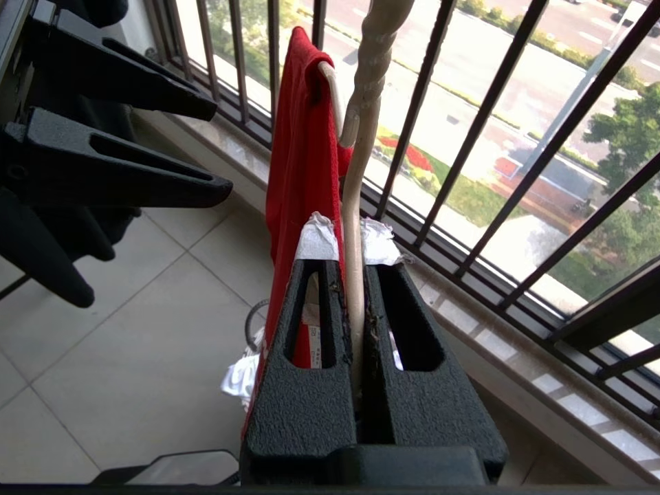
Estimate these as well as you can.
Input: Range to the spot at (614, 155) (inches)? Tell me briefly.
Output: The spot at (614, 155) appears at a camera distance of 28.3 inches.
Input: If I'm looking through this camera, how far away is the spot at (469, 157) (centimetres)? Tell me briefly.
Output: The distance from the camera to the spot at (469, 157) is 91.2 centimetres.
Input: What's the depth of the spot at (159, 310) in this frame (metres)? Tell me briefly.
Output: Seen from the camera, the spot at (159, 310) lies at a depth of 1.274 metres.
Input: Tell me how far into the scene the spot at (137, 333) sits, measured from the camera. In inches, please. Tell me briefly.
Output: In this image, the depth of the spot at (137, 333) is roughly 49.0 inches.
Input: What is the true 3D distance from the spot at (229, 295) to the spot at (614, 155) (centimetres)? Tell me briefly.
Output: Going straight from the spot at (229, 295) to the spot at (614, 155) covers 98.5 centimetres.
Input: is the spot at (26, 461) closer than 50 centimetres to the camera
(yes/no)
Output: No.
